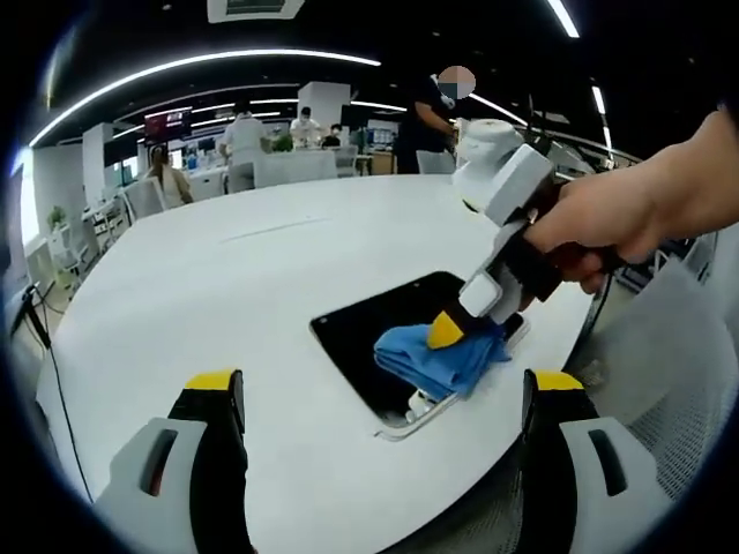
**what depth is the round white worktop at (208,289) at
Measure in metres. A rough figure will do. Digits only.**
0.34

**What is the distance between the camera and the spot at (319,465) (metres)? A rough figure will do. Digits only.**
0.14

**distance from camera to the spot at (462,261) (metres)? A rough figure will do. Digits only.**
0.45

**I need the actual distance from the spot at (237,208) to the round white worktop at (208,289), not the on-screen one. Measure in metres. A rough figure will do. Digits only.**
0.59

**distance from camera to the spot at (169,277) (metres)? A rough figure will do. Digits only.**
0.37

